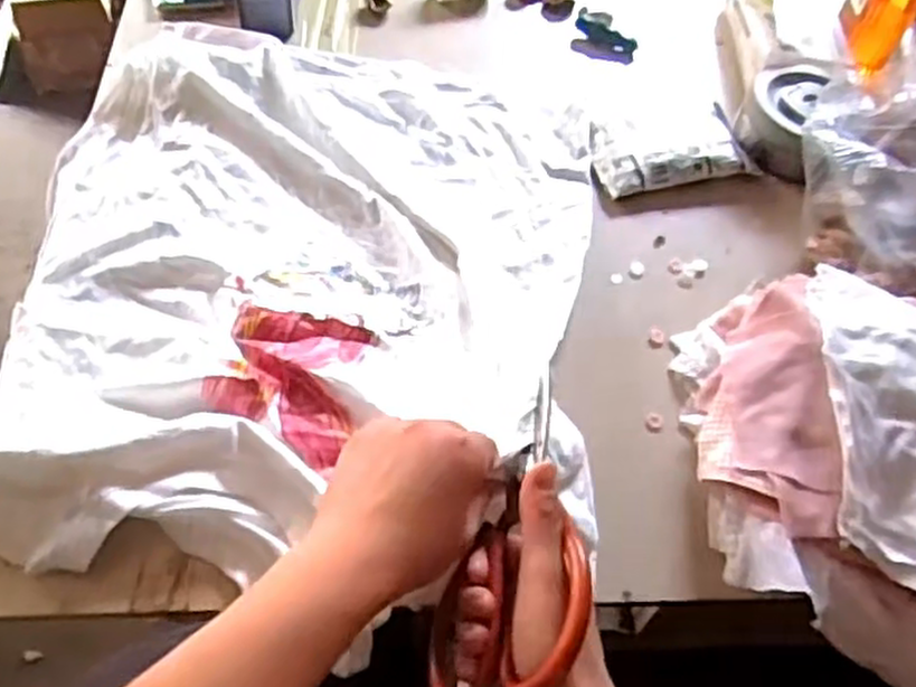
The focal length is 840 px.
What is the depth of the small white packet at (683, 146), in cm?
75.2
